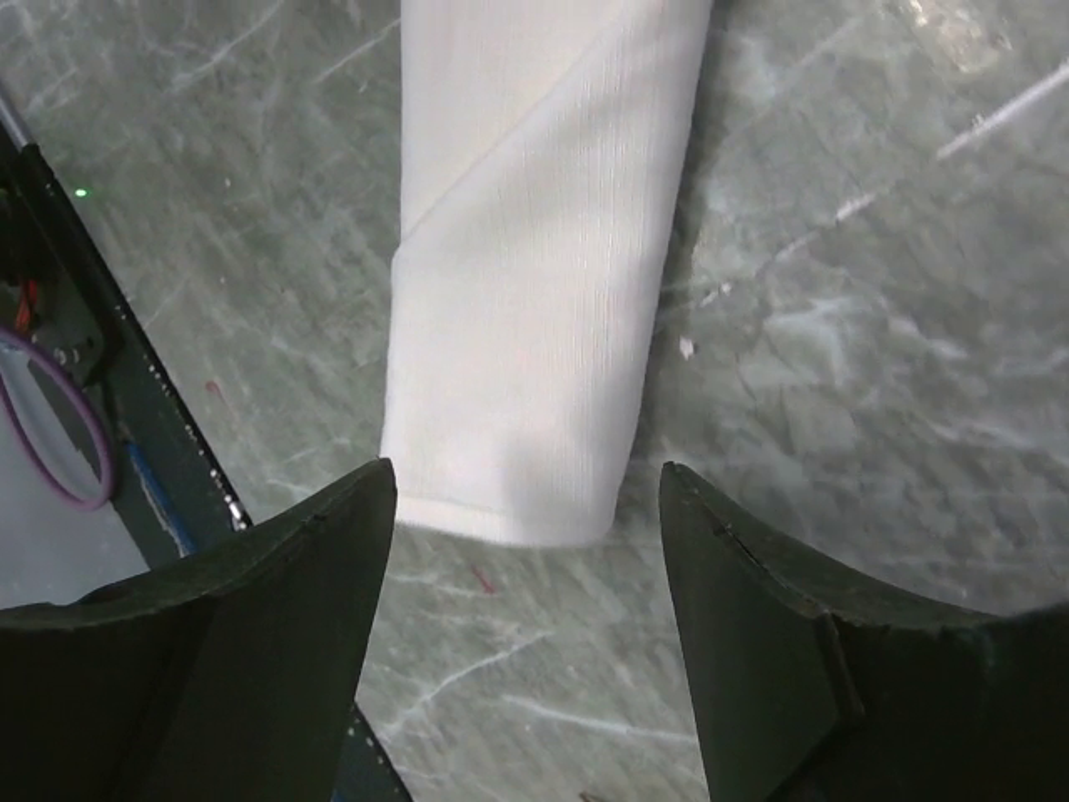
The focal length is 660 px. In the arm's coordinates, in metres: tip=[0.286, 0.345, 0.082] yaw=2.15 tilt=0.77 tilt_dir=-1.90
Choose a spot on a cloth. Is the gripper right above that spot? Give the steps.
Cloth: at (547, 109)
Spot straight below the gripper: (617, 419)
Error right in the picture ≈ -0.017 m
Error up in the picture ≈ 0.083 m
Picture right, in the arm's axes = (cos(yaw), sin(yaw)) = (cos(2.15), sin(2.15)) = (-0.547, 0.837)
Picture up, in the arm's axes = (-sin(yaw), cos(yaw)) = (-0.837, -0.547)
Move = error right × picture right + error up × picture up = -0.017 × (-0.547, 0.837) + 0.083 × (-0.837, -0.547) = (-0.060, -0.060) m
Target = tip + move = (0.286, 0.345) + (-0.060, -0.060) = (0.226, 0.285) m
Length of the move = √((-0.060)² + (-0.060)²) = 0.085 m
Lined up (within 0.02 m)? 0.085 ≥ 0.02, so no
